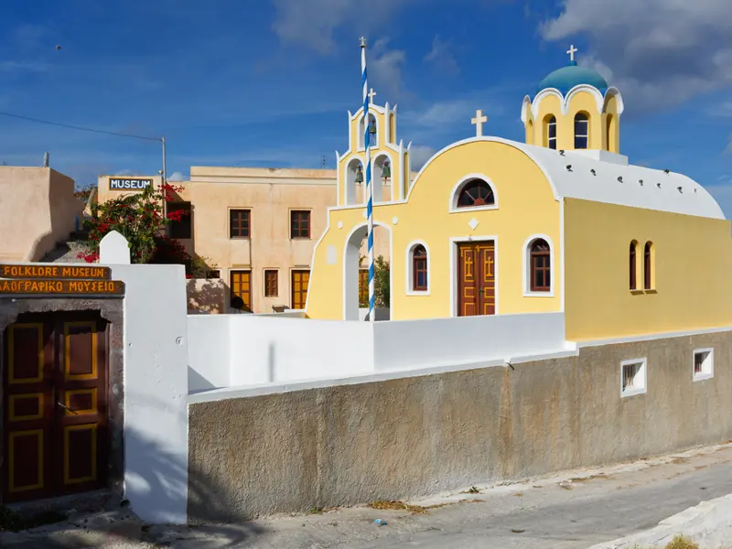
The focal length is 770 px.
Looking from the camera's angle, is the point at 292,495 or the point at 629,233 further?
the point at 629,233

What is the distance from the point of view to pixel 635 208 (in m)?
16.2

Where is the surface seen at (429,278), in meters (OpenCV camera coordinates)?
(1.38, 0.09, 16.67)

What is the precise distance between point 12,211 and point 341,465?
1516 cm

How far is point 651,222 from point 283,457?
435 inches

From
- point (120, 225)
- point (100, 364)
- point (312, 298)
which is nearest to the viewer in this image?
point (100, 364)

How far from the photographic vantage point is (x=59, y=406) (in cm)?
793

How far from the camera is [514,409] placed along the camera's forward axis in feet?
40.8

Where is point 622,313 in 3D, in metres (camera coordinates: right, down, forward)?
(5.28, 0.80, 15.81)

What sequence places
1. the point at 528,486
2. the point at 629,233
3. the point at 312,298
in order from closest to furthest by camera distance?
the point at 528,486, the point at 629,233, the point at 312,298

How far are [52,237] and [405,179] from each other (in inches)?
423

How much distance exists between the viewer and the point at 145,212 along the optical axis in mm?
22859

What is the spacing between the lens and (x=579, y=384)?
13992mm

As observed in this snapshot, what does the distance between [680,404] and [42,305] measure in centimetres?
1376

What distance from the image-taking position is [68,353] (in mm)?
8008

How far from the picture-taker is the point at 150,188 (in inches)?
942

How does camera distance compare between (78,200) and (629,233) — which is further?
(78,200)

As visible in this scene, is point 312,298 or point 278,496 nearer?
point 278,496

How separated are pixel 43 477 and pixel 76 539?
0.84 m

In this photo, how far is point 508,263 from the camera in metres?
15.3

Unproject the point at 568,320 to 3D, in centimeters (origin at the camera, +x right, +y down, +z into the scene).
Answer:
(377, 86, 1429)

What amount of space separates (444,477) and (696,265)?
10.6 metres

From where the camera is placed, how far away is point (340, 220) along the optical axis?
18656 mm
